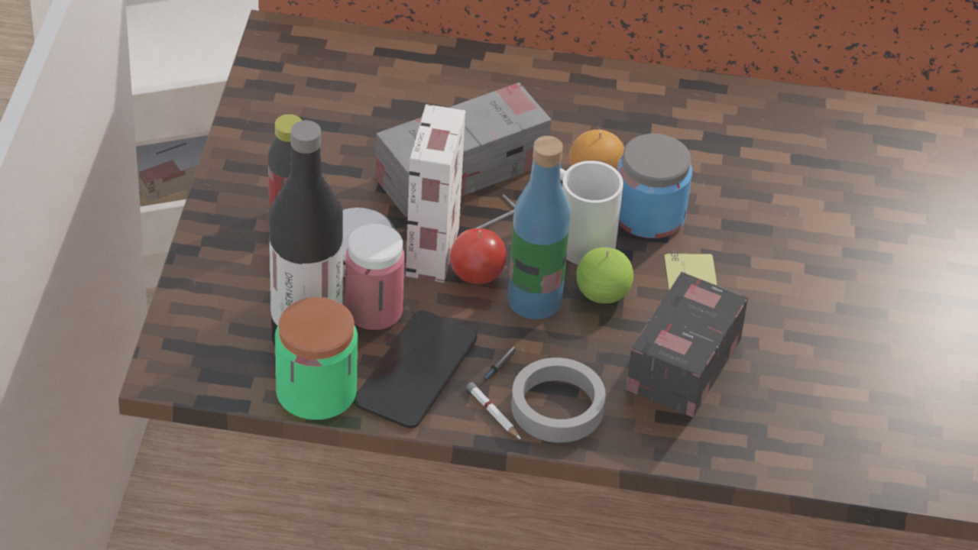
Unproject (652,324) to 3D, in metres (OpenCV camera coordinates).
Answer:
(0.174, 0.052, 2.689)

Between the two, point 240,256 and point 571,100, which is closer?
point 240,256

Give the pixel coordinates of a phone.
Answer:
(416,369)

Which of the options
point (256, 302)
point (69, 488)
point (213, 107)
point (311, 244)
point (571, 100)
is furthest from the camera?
point (213, 107)

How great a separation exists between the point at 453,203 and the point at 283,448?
38.26 inches

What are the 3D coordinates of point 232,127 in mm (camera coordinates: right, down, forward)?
(-300, -172, 2969)

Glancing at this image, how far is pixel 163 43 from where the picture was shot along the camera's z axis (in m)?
3.606

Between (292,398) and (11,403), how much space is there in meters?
0.412

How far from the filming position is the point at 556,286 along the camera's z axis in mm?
2753

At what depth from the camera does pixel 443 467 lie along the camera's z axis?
11.944ft

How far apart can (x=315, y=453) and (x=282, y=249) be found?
1.079 m

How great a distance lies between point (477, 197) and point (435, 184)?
207 millimetres

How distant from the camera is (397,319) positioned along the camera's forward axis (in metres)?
2.758

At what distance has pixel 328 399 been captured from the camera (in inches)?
103.80

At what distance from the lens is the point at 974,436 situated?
8.827 ft

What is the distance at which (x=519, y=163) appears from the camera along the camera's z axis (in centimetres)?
292.3

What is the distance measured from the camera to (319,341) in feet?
8.509

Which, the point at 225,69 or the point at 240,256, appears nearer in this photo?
the point at 240,256
